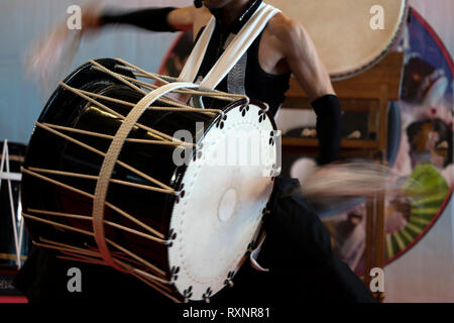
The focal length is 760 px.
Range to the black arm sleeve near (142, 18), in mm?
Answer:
That's 2340 mm.
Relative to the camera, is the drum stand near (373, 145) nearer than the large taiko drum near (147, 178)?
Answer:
no
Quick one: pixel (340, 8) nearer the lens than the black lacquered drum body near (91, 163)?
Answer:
no
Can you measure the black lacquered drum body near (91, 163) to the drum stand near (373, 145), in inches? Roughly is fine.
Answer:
52 in
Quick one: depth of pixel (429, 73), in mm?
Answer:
Depth: 3101 mm.
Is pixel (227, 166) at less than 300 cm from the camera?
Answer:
yes
